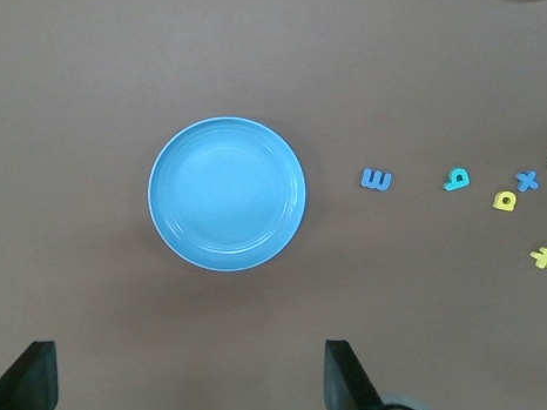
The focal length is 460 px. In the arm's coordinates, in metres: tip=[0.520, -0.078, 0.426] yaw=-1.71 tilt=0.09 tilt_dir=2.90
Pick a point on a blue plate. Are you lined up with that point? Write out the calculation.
Blue plate: at (225, 180)
Going straight down, the gripper lands at: (215, 168)
Gap right in the image ≈ 0.012 m
Gap up in the image ≈ -0.014 m
Image right, in the arm's axes = (cos(yaw), sin(yaw)) = (cos(-1.71), sin(-1.71)) = (-0.139, -0.990)
Image up, in the arm's axes = (-sin(yaw), cos(yaw)) = (0.990, -0.139)
Move = gap right · image right + gap up · image up = 0.012 · (-0.139, -0.990) + (-0.014) · (0.990, -0.139) = (-0.016, -0.010) m
Goal = tip + move = (0.520, -0.078) + (-0.016, -0.010) = (0.504, -0.088) m
Length of the move = √((-0.016)² + (-0.010)²) = 0.019 m
Lined up (within 0.02 m)? 0.019 < 0.02, so yes
